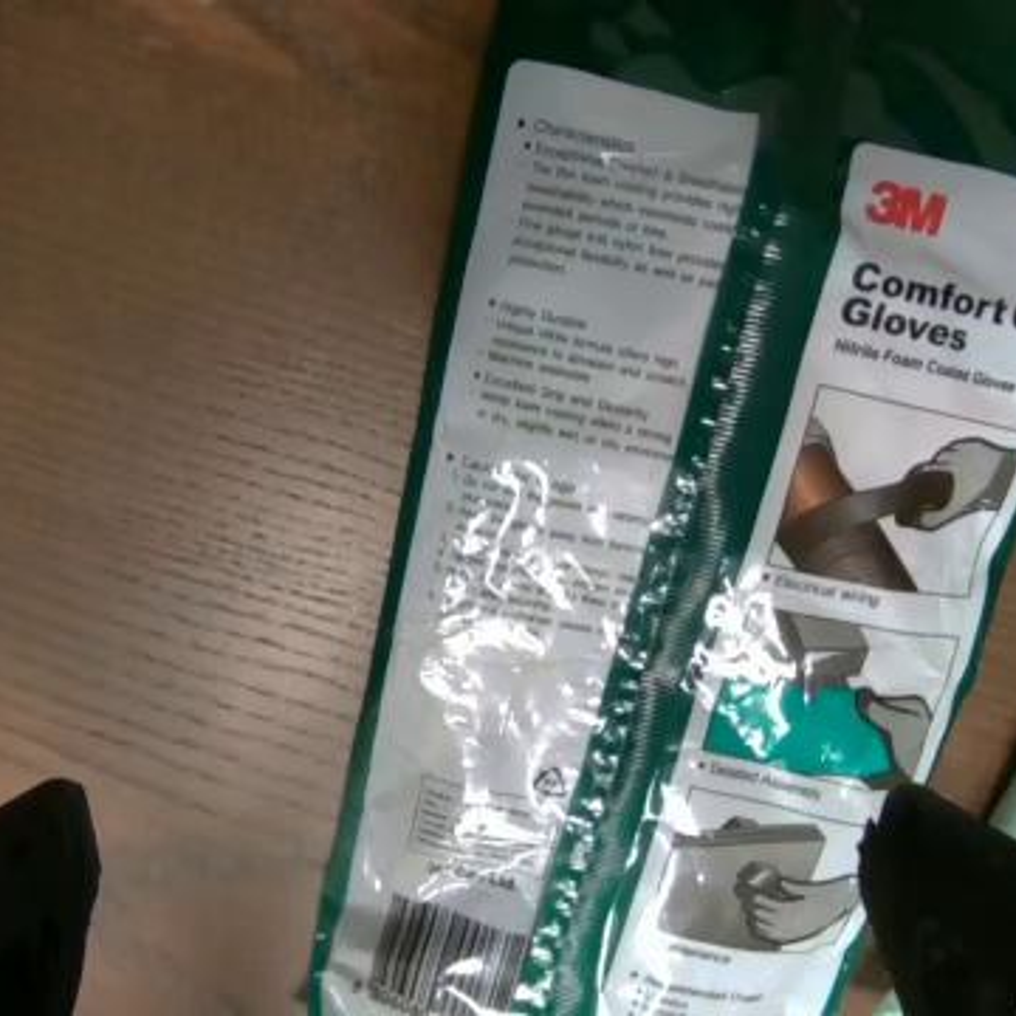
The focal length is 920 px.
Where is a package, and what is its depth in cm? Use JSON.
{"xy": [814, 201], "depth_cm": 17.8}
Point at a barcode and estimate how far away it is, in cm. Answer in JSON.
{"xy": [444, 960], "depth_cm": 22.8}
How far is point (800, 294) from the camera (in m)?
0.18
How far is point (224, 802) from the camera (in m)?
0.24
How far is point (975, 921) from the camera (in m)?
0.07
